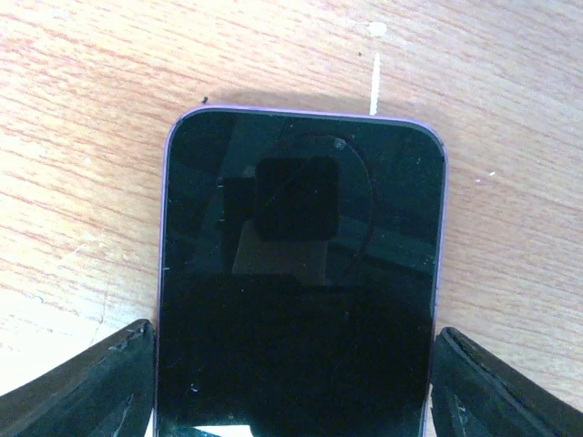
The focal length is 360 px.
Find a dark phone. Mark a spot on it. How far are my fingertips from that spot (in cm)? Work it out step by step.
Where the fingertips would meet: at (296, 338), depth: about 9.6 cm
Dark phone: at (302, 218), depth: about 9.1 cm
Forward = object depth - fingertip depth = 9.1 - 9.6 = -0.5 cm
Right of the fingertips: about 0.1 cm
Down from the fingertips: about -3.2 cm
Distance = sqrt(forward^2 + right^2 + down^2) = sqrt((-0.5)^2 + 0.1^2 + (-3.2)^2) = 3.2 cm
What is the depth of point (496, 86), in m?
0.100
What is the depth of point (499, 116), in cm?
10.1
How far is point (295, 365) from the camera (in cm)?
9.1
